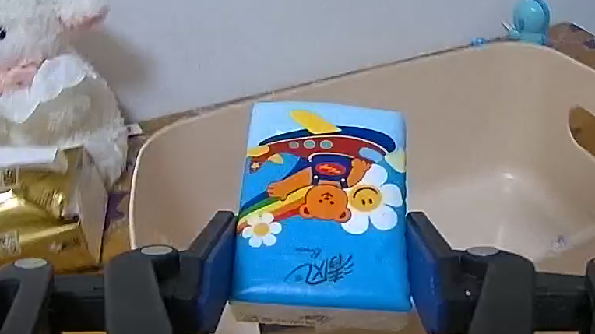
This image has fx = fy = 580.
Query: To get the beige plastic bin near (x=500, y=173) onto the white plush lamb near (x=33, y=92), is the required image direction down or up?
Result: up
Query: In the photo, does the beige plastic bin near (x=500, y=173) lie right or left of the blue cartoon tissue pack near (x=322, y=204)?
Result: right
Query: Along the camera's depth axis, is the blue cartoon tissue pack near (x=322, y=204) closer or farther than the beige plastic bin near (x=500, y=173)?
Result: closer
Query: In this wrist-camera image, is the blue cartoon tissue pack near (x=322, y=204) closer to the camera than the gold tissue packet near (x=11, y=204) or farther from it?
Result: closer
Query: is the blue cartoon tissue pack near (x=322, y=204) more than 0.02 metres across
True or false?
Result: true
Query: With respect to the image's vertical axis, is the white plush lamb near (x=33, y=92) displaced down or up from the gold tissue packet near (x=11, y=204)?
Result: up
